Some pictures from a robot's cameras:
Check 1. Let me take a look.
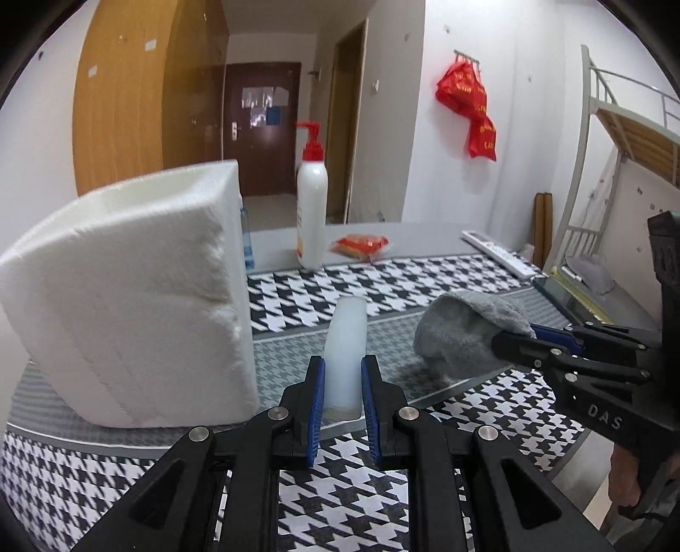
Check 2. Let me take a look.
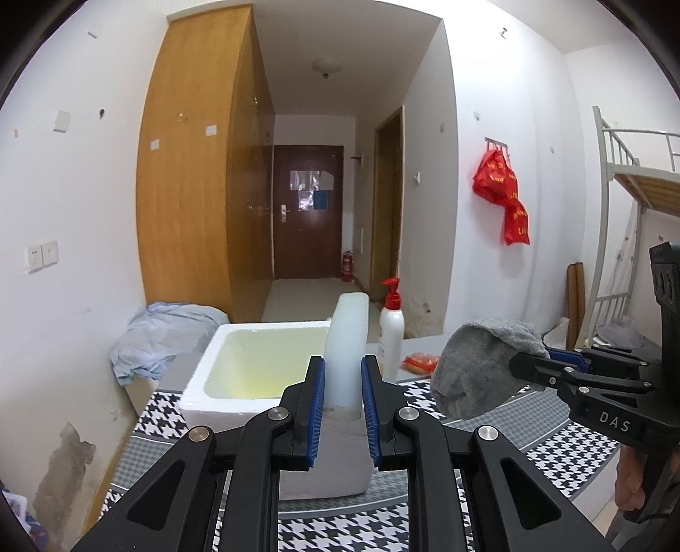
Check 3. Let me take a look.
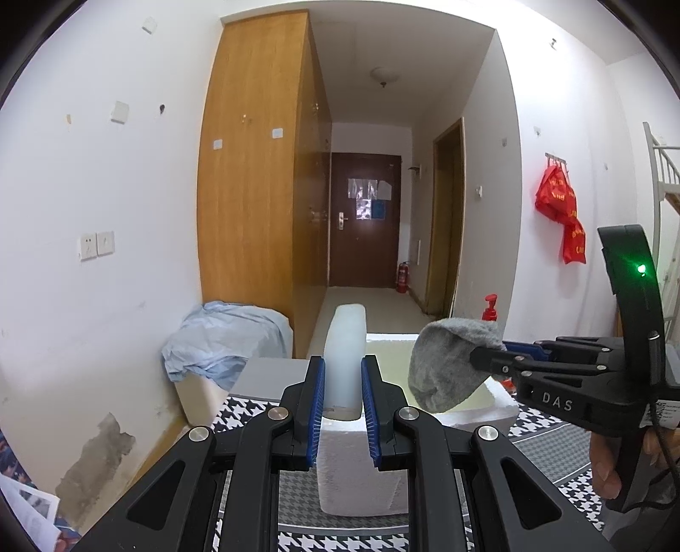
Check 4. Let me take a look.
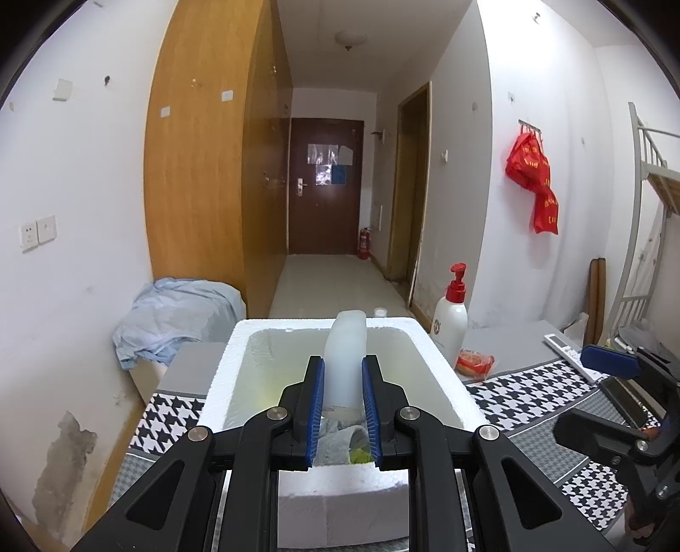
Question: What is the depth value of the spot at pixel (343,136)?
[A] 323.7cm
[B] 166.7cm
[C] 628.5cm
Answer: [A] 323.7cm

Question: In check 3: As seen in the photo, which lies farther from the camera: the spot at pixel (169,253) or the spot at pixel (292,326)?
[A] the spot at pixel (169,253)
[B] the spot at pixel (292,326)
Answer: [B] the spot at pixel (292,326)

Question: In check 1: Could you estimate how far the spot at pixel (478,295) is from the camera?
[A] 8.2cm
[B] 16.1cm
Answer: [B] 16.1cm

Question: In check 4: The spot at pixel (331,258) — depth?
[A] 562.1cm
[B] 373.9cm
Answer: [B] 373.9cm

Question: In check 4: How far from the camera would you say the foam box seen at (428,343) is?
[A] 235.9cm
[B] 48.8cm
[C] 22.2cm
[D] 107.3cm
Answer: [C] 22.2cm

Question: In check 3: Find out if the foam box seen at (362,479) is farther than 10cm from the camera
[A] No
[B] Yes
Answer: [B] Yes

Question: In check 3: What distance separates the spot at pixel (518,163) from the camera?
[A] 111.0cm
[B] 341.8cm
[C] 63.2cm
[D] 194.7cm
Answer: [A] 111.0cm

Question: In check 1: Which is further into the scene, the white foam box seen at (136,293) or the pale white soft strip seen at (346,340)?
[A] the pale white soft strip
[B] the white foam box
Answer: [A] the pale white soft strip

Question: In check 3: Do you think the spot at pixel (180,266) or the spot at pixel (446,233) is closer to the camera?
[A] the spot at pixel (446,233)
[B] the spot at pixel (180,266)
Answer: [B] the spot at pixel (180,266)

